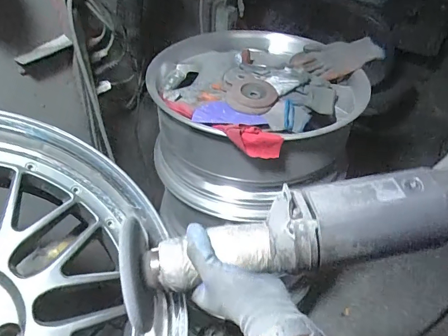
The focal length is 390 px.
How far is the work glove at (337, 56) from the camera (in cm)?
97.0
